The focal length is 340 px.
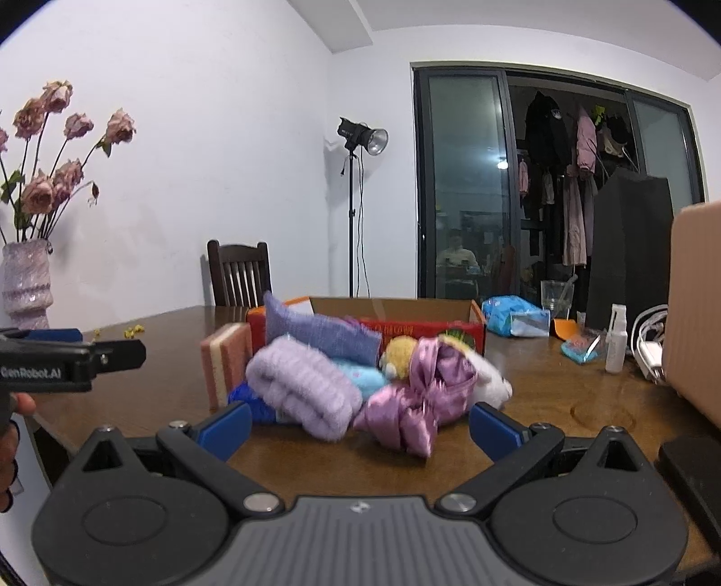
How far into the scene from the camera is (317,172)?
1953mm

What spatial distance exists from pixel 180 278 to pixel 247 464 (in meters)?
0.988

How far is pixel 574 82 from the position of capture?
5.199ft

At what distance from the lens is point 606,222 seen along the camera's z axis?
1.676ft

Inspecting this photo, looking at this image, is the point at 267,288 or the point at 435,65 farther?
the point at 435,65

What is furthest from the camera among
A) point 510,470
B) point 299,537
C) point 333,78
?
point 333,78

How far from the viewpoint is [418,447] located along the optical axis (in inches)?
8.86

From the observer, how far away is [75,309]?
628 mm

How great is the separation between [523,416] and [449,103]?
232.7 centimetres

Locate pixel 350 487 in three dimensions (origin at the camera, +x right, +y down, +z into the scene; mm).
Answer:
(-7, 105, 199)

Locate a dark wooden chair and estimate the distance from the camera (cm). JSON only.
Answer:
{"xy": [239, 280], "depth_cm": 125.1}

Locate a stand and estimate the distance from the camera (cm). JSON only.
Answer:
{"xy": [361, 140], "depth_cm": 176.9}

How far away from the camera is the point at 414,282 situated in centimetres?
210.3

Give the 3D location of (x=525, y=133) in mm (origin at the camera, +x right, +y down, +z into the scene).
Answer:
(1529, -1803, 2483)

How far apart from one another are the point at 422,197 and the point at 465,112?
72.0 cm

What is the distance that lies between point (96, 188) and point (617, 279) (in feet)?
3.597

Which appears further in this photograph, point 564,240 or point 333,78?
point 564,240

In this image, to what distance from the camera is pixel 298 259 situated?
182.6cm

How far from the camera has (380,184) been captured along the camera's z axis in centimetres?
202.0
